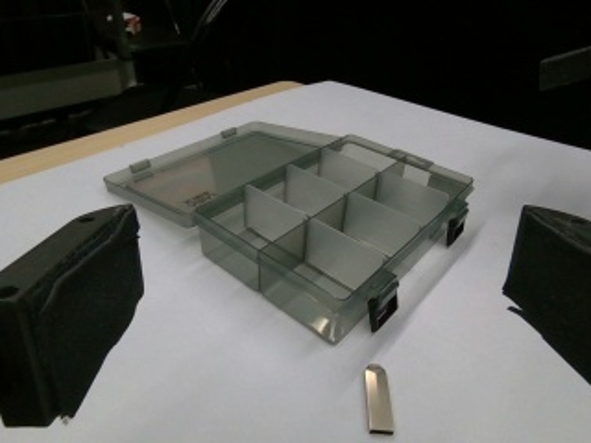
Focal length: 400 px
[request] Using depth, how far is the box near (314, 233) from the strip near (379, 395)? A rough figure will do. Say it as you would aloud.
[reply] One hundred twelve millimetres.
[request] Estimate depth: the box near (314, 233). A rough figure will do. Say it as you would aloud.
[reply] Two hundred eighty millimetres.
[request] Depth to the point at (181, 381), please. A rough figure will do. Say it as you would aloud.
[reply] Two hundred eighteen millimetres.
[request] What's the camera depth reading for the strip near (379, 395)? A rough figure will do. Say it as you would aloud.
[reply] Two hundred thirteen millimetres.
[request] Depth reading at the point at (300, 336)? A rough figure will do. Say it as you would aloud.
[reply] Two hundred forty-seven millimetres.
[request] How far from the camera would you say the point at (385, 285) is? A rough figure will do. Say it as you would aloud.
[reply] Two hundred forty-one millimetres.
[request] Distance from camera to the point at (311, 168): does it exceed 870 millimetres?
[reply] No.
